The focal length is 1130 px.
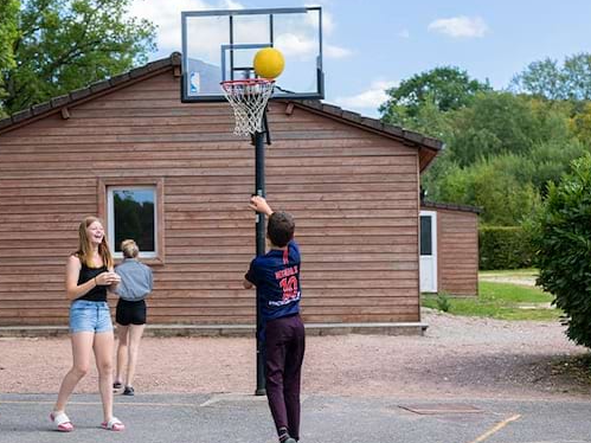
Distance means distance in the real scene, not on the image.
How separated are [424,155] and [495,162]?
145 ft

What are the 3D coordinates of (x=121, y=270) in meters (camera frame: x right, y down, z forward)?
(-1.85, 0.52, 11.98)

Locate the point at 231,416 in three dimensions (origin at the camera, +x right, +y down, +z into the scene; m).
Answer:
(-0.59, 1.79, 10.40)

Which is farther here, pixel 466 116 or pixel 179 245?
pixel 466 116

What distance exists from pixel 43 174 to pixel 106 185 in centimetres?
111

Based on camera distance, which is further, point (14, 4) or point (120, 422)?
point (14, 4)

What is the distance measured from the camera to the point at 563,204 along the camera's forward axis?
12999 mm

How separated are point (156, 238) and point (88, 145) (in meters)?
1.99

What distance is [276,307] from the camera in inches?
313

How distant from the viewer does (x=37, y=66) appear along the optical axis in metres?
56.2

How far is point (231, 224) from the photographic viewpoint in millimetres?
19244

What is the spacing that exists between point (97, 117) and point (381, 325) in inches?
235

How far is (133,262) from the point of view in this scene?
12151 millimetres

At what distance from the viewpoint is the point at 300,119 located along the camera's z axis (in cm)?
1920

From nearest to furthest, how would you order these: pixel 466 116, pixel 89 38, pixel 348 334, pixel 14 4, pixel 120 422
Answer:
pixel 120 422 → pixel 348 334 → pixel 14 4 → pixel 89 38 → pixel 466 116

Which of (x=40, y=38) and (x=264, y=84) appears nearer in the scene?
(x=264, y=84)

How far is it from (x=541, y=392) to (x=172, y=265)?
28.0 ft

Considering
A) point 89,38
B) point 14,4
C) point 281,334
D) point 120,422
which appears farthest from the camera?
point 89,38

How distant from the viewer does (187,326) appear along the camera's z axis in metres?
19.1

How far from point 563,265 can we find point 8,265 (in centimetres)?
1037

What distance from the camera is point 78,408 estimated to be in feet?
35.9

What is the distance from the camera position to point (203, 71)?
45.2 ft

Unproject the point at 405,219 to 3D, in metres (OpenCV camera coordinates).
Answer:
(1.86, -0.03, 19.24)
